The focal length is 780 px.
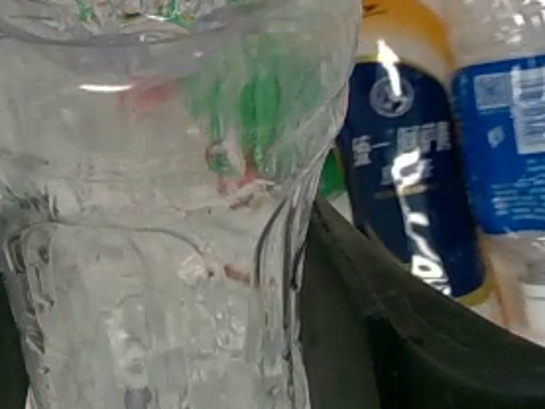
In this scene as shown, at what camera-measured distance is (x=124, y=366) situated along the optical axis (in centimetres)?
12.7

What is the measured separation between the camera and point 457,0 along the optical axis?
1.057 ft

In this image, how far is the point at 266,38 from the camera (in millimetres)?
130

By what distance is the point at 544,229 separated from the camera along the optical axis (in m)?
0.314

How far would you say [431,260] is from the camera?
0.336 metres

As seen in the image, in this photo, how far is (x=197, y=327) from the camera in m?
0.127

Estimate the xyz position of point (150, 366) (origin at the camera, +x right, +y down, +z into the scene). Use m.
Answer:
(-0.020, 0.026, 0.128)

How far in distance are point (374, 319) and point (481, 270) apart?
0.263 metres

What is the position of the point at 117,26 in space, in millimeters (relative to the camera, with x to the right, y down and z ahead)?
(-27, -30, 129)

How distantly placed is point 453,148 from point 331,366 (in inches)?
9.91

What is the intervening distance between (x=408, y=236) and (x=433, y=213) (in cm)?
1.5

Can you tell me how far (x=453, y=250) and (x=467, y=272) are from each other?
0.010 metres

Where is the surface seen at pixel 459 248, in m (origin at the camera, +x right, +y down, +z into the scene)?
(0.077, 0.018, 0.338)

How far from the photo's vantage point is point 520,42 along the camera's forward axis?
310 mm

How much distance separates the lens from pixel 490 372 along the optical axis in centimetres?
7.1

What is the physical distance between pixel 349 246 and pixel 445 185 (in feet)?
0.757

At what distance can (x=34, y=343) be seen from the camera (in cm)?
12.5

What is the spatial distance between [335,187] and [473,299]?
0.081 m
